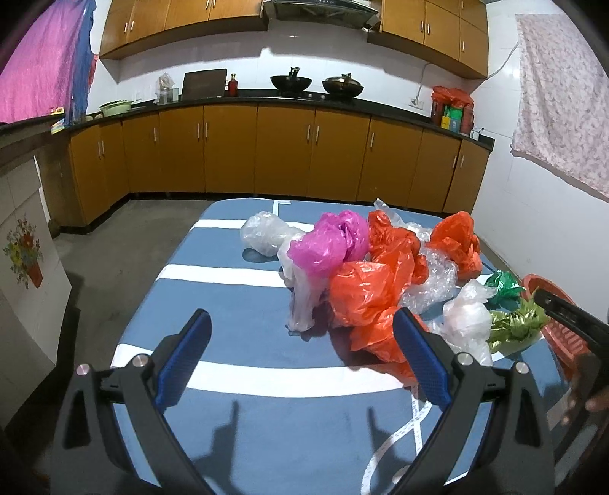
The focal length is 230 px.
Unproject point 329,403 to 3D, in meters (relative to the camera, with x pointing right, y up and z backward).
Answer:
(0.021, -0.123, -0.157)

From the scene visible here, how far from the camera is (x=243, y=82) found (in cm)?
157.8

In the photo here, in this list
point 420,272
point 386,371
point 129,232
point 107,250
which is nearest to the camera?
point 386,371

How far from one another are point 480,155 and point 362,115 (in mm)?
1102

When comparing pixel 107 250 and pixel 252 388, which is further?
pixel 107 250

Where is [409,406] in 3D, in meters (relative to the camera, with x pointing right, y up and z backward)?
(0.090, -0.133, -0.150)

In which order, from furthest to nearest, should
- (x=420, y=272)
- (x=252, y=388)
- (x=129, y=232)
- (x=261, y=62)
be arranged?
(x=261, y=62) > (x=129, y=232) > (x=420, y=272) > (x=252, y=388)

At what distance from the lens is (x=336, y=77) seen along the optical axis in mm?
1338

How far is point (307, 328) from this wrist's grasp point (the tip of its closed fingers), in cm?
8.8

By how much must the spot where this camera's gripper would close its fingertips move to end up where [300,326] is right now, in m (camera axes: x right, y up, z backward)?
(-0.003, -0.037, -0.080)

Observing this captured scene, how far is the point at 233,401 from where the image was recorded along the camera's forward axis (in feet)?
0.479

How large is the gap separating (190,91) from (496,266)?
9.319 feet

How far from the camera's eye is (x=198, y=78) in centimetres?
147.3

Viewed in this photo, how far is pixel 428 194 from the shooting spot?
5.419 feet

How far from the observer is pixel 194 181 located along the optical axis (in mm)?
1548

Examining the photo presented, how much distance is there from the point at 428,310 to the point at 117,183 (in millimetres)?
2051

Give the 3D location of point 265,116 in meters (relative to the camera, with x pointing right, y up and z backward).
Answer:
(-0.248, 0.861, -1.328)

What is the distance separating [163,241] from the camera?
3.909 feet

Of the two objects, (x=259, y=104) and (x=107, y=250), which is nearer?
(x=107, y=250)

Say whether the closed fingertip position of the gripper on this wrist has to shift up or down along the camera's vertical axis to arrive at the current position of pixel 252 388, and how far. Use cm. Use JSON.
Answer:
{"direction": "down", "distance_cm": 7.5}

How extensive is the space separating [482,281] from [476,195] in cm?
190.1

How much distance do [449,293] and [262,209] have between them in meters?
0.347

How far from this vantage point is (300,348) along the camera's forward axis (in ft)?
0.650

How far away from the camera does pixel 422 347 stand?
76 mm

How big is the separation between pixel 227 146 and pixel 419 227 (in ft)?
4.766

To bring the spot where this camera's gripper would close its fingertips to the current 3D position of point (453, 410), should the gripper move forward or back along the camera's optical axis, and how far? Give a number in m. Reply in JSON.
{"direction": "back", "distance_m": 0.087}

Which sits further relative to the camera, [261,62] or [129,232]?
[261,62]
